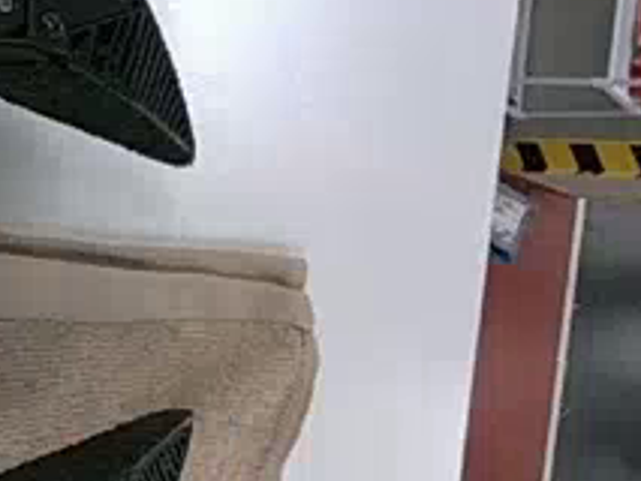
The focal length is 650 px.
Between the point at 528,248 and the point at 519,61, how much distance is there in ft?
2.69

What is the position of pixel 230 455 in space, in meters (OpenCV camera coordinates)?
(-0.031, 0.076, 0.234)

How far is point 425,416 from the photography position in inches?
14.40

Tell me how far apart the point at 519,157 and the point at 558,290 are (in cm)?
96.7

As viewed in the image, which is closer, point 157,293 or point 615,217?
point 157,293

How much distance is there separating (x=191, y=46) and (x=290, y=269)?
88 millimetres

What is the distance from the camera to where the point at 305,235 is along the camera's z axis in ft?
0.93

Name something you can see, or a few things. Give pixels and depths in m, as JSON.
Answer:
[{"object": "towel", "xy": [233, 365], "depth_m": 0.236}]

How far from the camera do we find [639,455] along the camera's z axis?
165.75 inches

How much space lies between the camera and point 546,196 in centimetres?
257.9

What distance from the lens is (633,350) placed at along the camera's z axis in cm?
385.8

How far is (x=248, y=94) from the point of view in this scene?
256 millimetres

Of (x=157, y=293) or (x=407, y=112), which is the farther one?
(x=407, y=112)

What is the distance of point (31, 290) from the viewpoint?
0.646 feet

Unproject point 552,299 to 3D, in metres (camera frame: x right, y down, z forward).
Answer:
(1.019, 0.256, 2.749)

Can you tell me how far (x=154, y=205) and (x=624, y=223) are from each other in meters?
3.65

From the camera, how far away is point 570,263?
2.87 metres

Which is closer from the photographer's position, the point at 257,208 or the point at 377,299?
the point at 257,208
